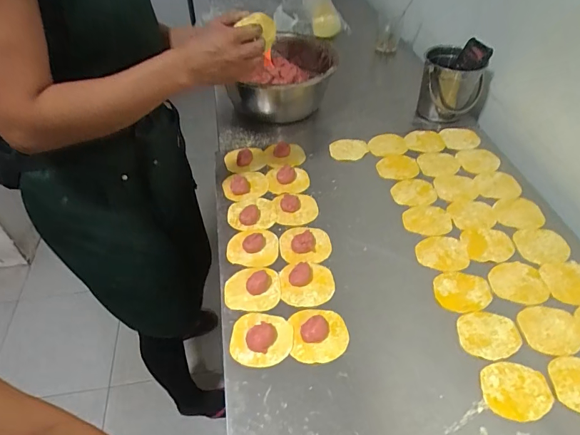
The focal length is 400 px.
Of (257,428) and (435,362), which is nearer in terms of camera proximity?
(257,428)

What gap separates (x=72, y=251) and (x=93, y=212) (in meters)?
0.11

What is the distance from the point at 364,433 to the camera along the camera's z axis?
18.34 inches

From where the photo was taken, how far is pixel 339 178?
782 millimetres

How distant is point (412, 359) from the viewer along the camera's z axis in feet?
1.74

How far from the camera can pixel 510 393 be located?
49.6cm

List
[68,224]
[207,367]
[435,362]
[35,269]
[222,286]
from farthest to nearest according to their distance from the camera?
[35,269]
[207,367]
[68,224]
[222,286]
[435,362]

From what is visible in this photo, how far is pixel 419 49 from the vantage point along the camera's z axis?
1.20m

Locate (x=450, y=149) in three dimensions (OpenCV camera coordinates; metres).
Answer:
(0.332, -0.141, 0.827)

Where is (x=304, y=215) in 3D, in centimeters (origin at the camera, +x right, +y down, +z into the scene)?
(2.5, -0.4, 70.6)

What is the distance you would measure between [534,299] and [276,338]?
384 millimetres

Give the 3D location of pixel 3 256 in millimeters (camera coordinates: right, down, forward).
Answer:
(-1140, 155, 1591)

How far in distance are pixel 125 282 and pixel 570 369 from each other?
748mm

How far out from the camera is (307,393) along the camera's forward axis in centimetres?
50.0

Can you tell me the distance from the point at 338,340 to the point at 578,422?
0.29m

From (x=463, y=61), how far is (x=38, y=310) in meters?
1.77

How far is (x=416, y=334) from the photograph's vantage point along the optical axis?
0.55m

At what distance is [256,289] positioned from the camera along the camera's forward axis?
23.25 inches

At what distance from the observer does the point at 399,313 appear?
579mm

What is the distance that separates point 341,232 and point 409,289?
14.9cm

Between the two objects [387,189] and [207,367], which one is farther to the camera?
[207,367]

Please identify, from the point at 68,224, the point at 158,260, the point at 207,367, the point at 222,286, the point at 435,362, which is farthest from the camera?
the point at 207,367

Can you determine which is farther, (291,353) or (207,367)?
(207,367)
